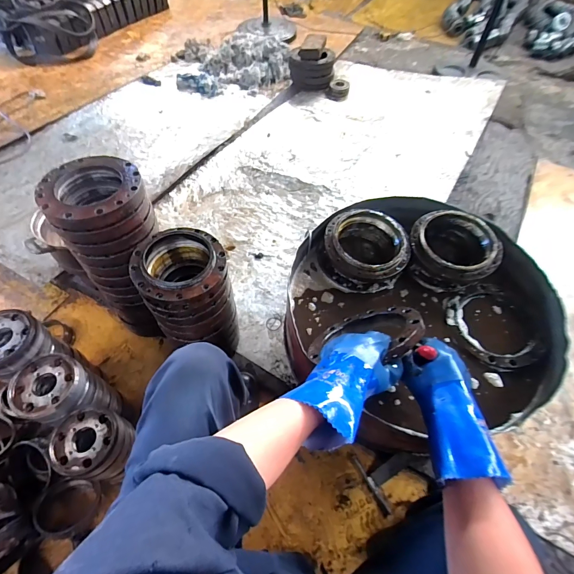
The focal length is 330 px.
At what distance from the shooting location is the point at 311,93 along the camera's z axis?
1833mm

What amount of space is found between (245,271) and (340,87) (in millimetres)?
1349

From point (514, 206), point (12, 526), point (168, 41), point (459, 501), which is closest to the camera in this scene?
point (459, 501)

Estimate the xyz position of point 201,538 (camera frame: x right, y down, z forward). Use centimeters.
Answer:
(-6.1, 18.0, 23.5)

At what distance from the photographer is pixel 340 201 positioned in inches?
53.38

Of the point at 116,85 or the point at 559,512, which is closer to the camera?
the point at 559,512

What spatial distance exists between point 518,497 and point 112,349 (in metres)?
1.150

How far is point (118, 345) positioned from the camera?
39.94 inches

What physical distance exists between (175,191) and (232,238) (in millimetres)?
322

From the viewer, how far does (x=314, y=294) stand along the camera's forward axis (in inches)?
29.81

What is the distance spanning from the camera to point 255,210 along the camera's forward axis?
1343 mm

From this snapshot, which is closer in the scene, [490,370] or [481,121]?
[490,370]

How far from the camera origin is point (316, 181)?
4.727 ft

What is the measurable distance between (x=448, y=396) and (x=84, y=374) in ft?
2.193

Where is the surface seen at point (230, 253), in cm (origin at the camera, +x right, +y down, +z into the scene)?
(-20.3, -12.2, 121.1)

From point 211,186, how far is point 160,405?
1089mm

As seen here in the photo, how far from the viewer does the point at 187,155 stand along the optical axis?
153.3 cm

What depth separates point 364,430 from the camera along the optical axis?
68.1cm

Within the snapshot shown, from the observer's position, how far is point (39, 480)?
82.8cm

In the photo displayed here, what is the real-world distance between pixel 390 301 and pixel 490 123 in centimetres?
155.4

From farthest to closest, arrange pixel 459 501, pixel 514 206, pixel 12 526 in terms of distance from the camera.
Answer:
1. pixel 514 206
2. pixel 12 526
3. pixel 459 501

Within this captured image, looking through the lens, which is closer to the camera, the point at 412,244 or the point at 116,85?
the point at 412,244

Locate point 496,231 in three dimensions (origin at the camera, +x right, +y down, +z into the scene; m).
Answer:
(0.472, -0.125, 0.755)
